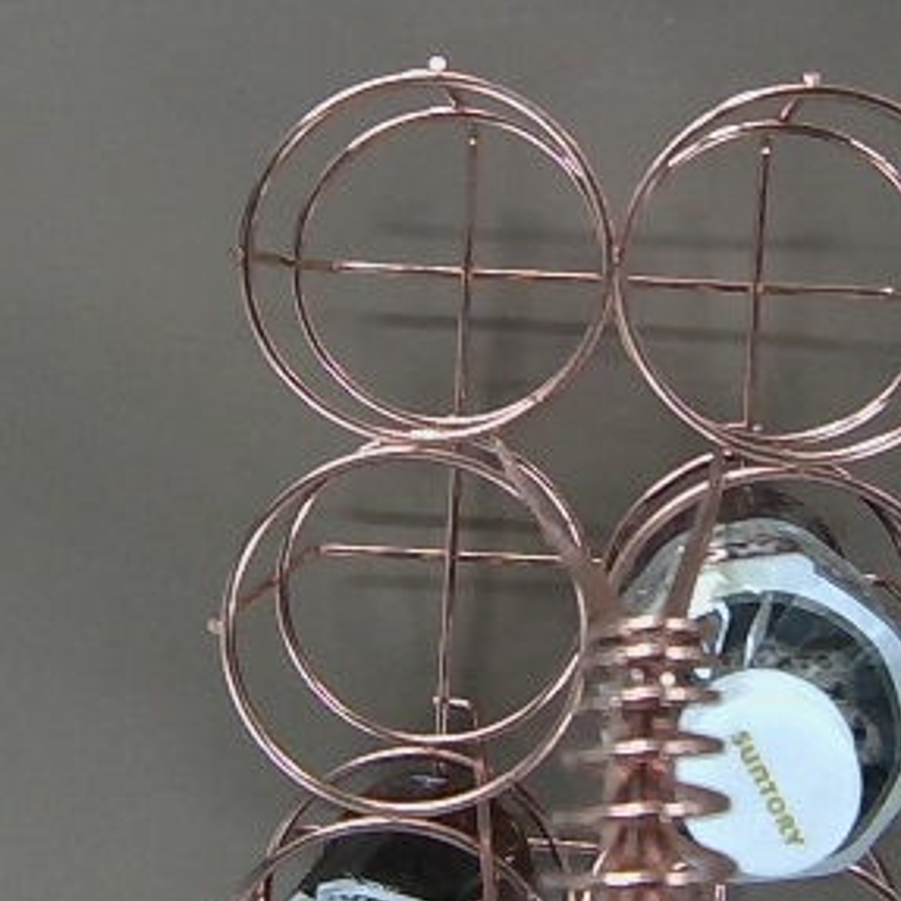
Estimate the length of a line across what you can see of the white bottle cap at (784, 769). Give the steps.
True size ≈ 2.8 cm
Endpoints: (704, 785), (855, 755)
Apparent size = √((855 - 704)² + (785 - 755)²) = 154 px
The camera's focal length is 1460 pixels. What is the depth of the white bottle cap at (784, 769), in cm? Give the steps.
Depth = focal length · true size / apparent size = 1460 · 2.8 / 154 = 26.5 cm
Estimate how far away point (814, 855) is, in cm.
27.5
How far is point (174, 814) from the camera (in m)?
0.455
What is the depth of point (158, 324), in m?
0.464
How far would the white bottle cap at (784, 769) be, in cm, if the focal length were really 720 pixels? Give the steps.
Depth = focal length · true size / apparent size = 720 · 2.8 / 154 = 13.1 cm
